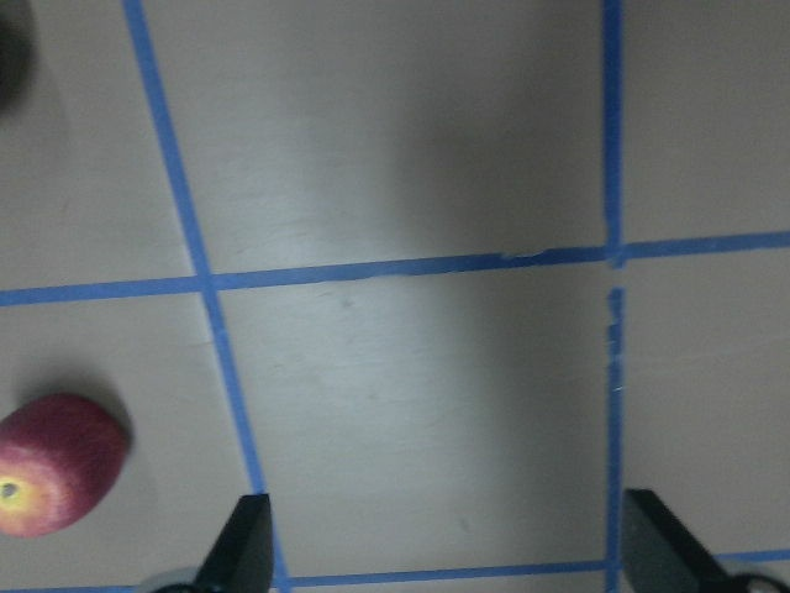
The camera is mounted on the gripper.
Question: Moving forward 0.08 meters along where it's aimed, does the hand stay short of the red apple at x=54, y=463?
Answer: yes

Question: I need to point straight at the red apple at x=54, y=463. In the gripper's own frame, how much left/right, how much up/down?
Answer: 20.7 centimeters to the left, then 5.3 centimeters down

